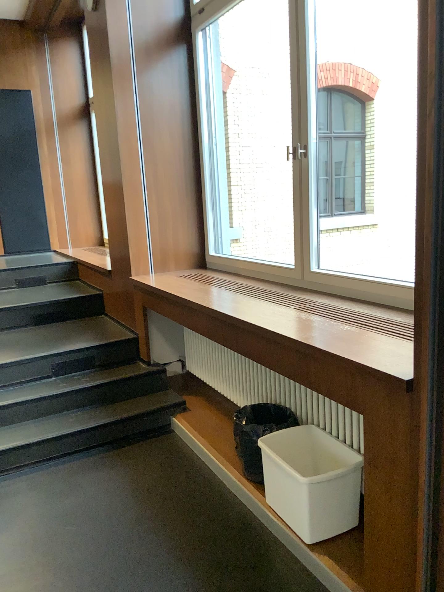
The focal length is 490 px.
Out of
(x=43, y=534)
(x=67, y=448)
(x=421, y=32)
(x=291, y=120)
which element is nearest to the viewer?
(x=421, y=32)

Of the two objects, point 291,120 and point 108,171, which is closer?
point 291,120

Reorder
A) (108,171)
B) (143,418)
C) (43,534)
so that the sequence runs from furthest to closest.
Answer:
1. (108,171)
2. (143,418)
3. (43,534)

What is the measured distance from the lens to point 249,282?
317 centimetres

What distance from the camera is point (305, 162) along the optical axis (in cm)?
273

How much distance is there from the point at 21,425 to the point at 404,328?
2.43m

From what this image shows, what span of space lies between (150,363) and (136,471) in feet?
4.00

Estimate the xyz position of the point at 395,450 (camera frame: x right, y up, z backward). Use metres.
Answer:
(0.53, -0.49, -1.49)

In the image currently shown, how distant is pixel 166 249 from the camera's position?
152 inches

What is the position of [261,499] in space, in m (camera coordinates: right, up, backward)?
(0.20, -1.04, -2.43)

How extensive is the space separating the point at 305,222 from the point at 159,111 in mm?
1593

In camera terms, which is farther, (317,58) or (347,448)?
(317,58)

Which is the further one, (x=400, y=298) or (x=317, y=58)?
(x=317, y=58)

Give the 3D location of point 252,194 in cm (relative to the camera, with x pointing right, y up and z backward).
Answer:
(26, 79, -411)

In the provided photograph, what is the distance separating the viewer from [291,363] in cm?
194

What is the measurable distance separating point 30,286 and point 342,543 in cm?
379

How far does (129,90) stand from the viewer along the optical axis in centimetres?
354

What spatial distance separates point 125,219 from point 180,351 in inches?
43.2

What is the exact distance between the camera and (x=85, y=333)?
4.04 metres

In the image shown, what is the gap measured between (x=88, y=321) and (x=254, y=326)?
8.72ft

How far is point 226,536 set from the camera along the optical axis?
7.25 ft

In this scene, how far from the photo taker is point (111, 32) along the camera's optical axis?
3.44m

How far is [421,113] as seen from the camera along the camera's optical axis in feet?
3.06
